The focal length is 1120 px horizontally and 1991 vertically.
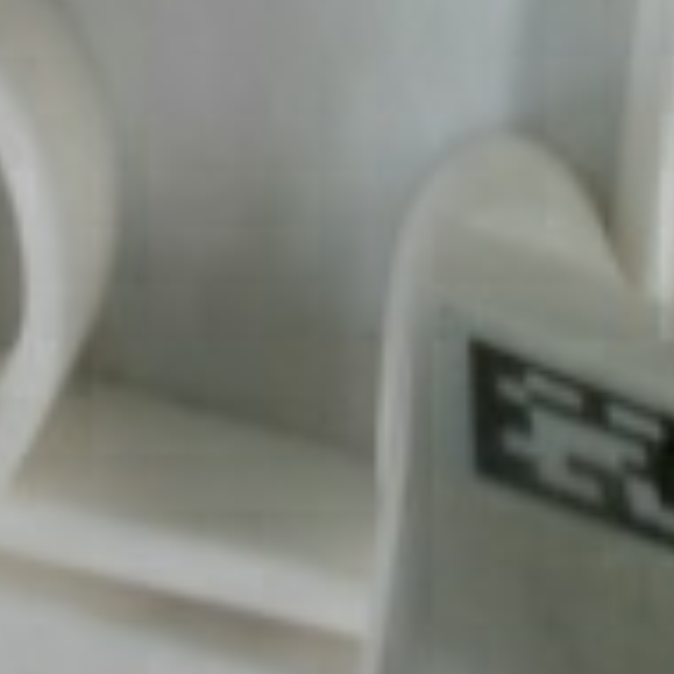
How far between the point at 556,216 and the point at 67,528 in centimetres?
6.3

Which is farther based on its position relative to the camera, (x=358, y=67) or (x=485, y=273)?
(x=358, y=67)

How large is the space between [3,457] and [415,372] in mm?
61

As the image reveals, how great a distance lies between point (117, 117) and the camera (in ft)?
0.510

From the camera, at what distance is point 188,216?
0.515 feet

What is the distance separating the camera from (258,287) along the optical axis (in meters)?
0.158

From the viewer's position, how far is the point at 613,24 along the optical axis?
0.149 metres

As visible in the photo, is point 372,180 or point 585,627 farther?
point 372,180

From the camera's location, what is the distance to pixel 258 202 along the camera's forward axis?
0.512 ft

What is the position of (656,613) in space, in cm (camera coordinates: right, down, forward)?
(2.2, 1.1, 7.6)

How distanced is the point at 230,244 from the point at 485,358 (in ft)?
0.204

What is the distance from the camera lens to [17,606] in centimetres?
13.8

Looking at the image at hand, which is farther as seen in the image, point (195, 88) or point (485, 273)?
point (195, 88)

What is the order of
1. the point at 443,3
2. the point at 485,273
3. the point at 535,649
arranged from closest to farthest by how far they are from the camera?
the point at 535,649 < the point at 485,273 < the point at 443,3

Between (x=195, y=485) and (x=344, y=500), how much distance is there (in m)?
0.019

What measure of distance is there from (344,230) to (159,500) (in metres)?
0.032

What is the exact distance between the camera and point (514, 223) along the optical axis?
0.138 metres

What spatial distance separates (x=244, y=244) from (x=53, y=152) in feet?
0.096

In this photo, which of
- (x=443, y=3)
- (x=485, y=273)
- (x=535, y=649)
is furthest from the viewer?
(x=443, y=3)

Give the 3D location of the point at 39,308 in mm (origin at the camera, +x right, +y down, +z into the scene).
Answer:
(-34, -2, 136)

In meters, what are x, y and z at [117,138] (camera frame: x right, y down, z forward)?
(-0.029, -0.015, 0.156)

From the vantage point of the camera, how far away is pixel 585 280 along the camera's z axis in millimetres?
129

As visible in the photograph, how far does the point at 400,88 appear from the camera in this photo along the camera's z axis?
0.152 metres
